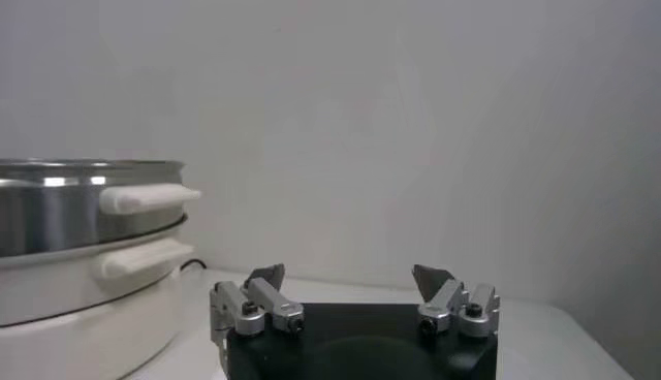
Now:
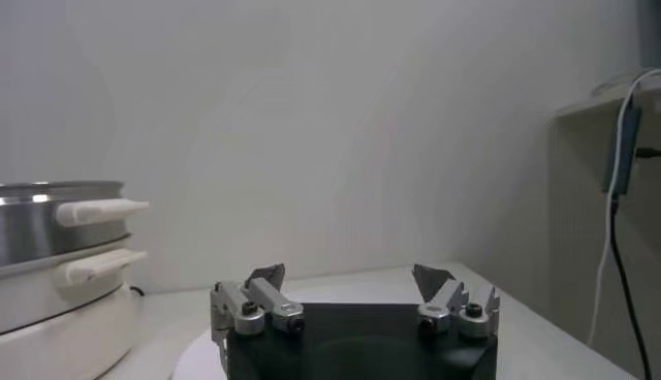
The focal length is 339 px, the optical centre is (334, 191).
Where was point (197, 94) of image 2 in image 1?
[281, 67]
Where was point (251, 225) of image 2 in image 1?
[317, 219]
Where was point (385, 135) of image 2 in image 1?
[492, 139]
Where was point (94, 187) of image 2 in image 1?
[147, 170]
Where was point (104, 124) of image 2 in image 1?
[188, 91]
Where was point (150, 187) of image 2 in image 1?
[222, 161]
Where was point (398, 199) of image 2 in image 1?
[493, 219]
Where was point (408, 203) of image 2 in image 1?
[506, 226]
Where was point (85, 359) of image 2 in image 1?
[117, 354]
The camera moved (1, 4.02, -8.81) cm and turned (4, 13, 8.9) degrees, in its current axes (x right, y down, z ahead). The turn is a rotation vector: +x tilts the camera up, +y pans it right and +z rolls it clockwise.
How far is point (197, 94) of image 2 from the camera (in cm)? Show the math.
Same point in image 1: (281, 67)
Lens distortion: small
Without the rotation = (281, 67) rotated by (-4, -13, -8.9) degrees = (182, 102)
Disparity in x = 182 - 197 = -15 px
Pixels from centre = 182 - 334 = -152 px
Depth = (focal length * move right - pixels from centre * move ahead) / disparity = (339 * 1 - (-152) * (-8.81)) / (-15) = (339 - 1339.12) / (-15) = -1000.12 / (-15) = 66.7 cm
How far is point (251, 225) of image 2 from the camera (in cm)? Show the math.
Same point in image 1: (317, 219)
Lens distortion: small
Without the rotation = (317, 219) rotated by (-4, -13, -8.9) degrees = (244, 253)
Disparity in y = 253 - 225 = 28 px
Pixels from centre = 253 - 191 = 62 px
Depth = (focal length * move down - pixels from centre * move ahead) / disparity = (339 * 4.02 - 62 * (-8.81)) / 28 = (1362.78 - (-546.22)) / 28 = 1909 / 28 = 68.2 cm
